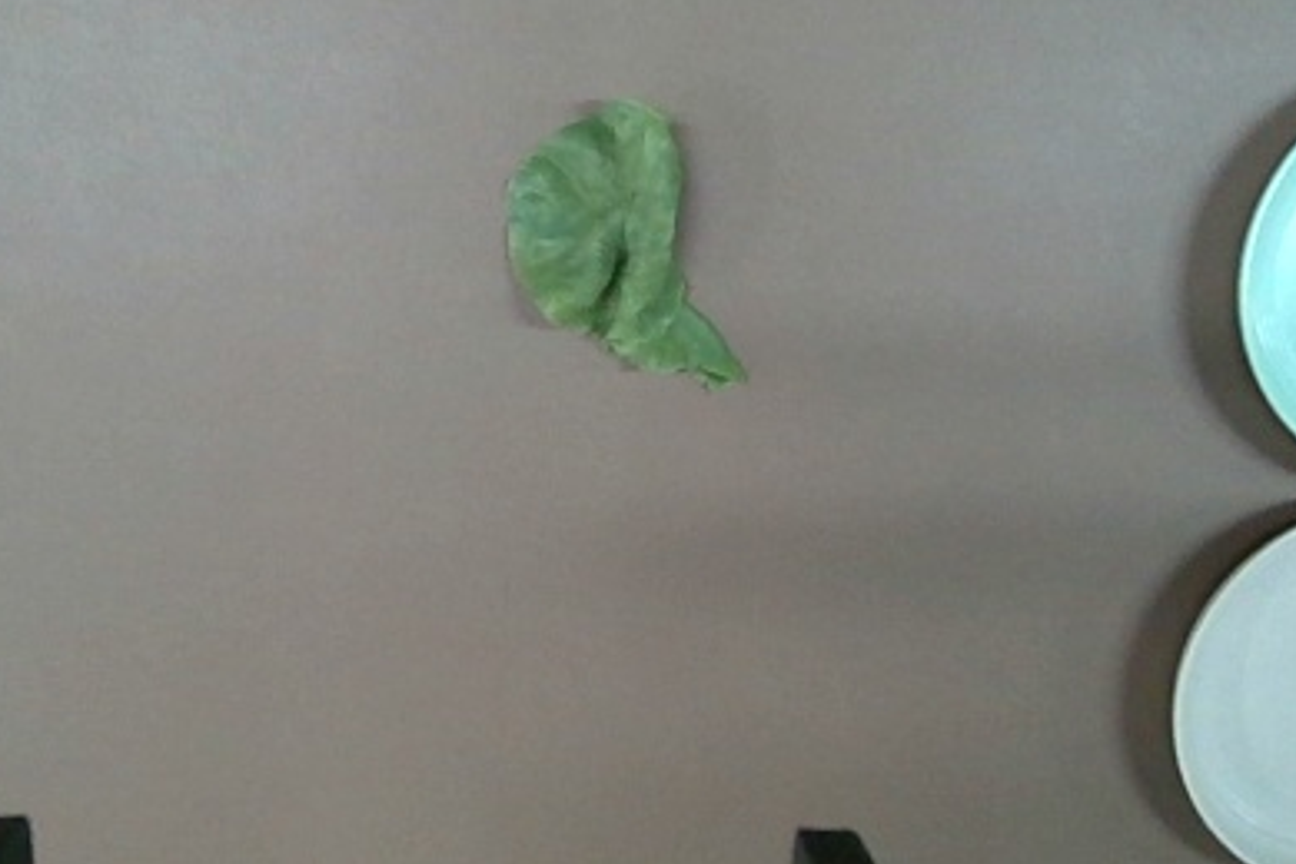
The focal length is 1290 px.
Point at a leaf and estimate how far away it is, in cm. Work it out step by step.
Pixel: (593, 201)
Opposite edges: (571, 127), (642, 366)
Span in the image = √((642 − 571)² + (366 − 127)²) = 249 px
Actual span ≈ 11.4 cm
Depth = focal length × actual span / span in the image = 1290 × 11.4 / 249 = 59.1 cm
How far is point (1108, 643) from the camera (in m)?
0.623
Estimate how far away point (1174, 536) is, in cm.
61.4
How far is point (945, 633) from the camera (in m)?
0.624
